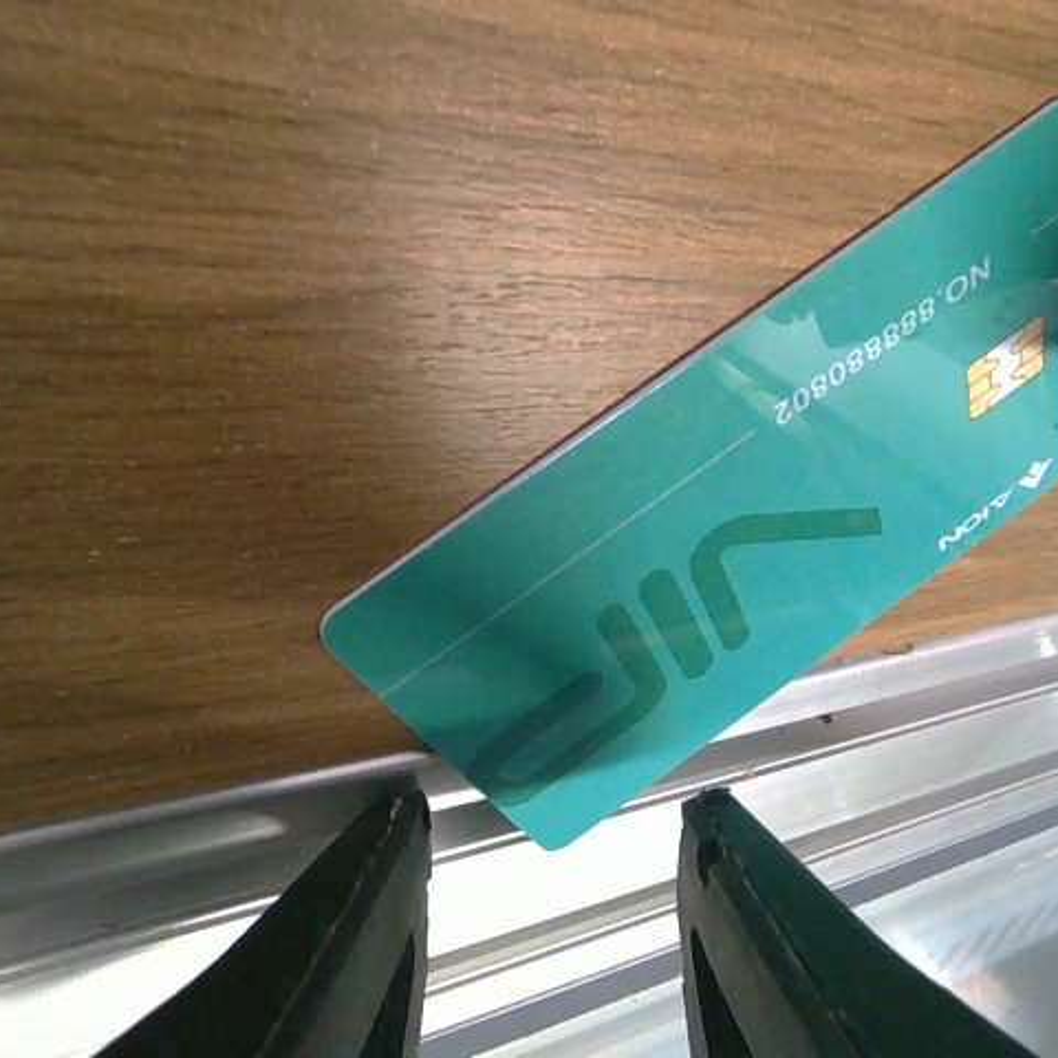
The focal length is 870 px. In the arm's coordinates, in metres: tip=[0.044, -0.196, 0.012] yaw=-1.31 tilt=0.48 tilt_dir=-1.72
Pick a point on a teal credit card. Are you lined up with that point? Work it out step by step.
Teal credit card: pixel (726, 527)
Where the gripper would land: (517, 791)
Gap right in the image ≈ 0.025 m
Gap up in the image ≈ 0.031 m
Image right, in the arm's axes = (cos(yaw), sin(yaw)) = (cos(-1.31), sin(-1.31)) = (0.258, -0.966)
Image up, in the arm's axes = (-sin(yaw), cos(yaw)) = (0.966, 0.258)
Move = gap right × image right + gap up × image up = 0.025 × (0.258, -0.966) + 0.031 × (0.966, 0.258) = (0.036, -0.016) m
New position = tip + move = (0.044, -0.196) + (0.036, -0.016) = (0.080, -0.212) m
Distance to move = √(0.036² + (-0.016)²) = 0.039 m
Lined up (within 0.02 m)? 0.039 ≥ 0.02, so no
